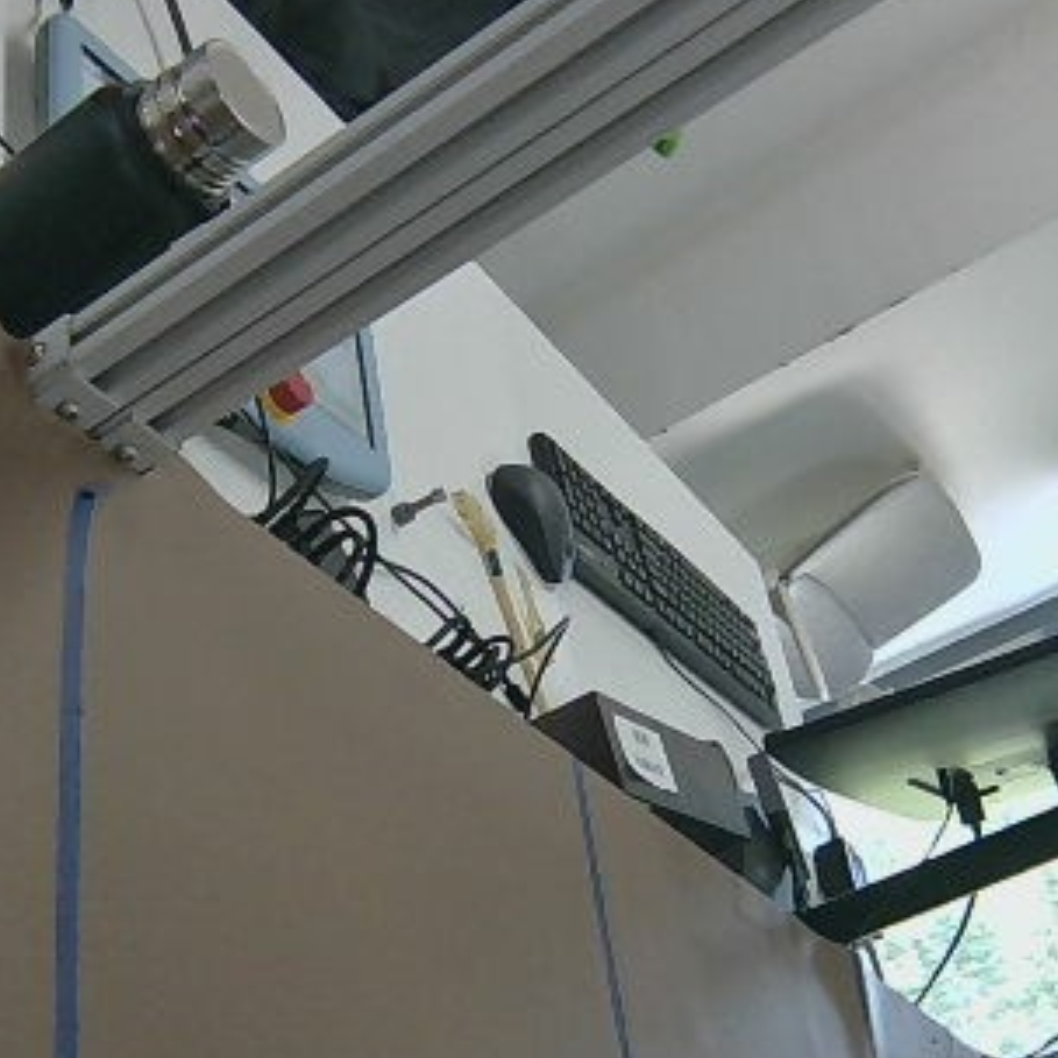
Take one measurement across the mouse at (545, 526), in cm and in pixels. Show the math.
Actual size: about 9.8 cm
Edge pixels: (503, 466), (572, 563)
Size in pixels = sqrt((572 - 503)^2 + (563 - 466)^2) = 119 px
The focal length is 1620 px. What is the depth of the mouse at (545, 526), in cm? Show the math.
Distance from the camera = focal length * actual size / size in pixels = 1620 * 9.8 / 119 = 133.4 cm
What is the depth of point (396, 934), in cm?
71.8
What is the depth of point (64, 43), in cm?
95.2
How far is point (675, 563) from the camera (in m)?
1.607
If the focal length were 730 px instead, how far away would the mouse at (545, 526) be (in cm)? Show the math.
Distance from the camera = focal length * actual size / size in pixels = 730 * 9.8 / 119 = 60.1 cm
